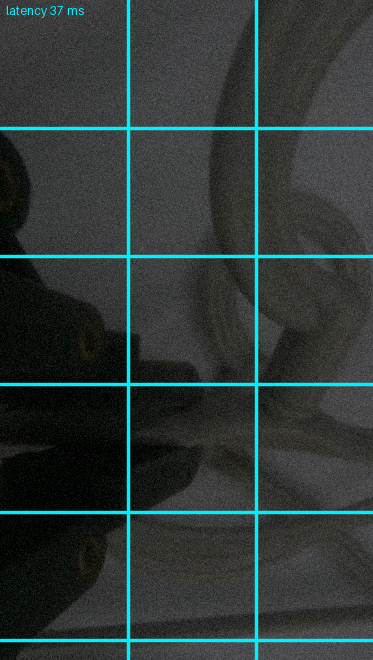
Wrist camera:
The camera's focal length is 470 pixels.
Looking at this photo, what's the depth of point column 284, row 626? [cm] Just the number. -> 19
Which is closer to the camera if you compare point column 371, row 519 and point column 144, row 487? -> point column 144, row 487
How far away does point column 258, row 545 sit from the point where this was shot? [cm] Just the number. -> 17
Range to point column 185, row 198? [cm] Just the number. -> 15
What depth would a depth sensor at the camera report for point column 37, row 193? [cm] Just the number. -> 14
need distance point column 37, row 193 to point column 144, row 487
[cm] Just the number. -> 10
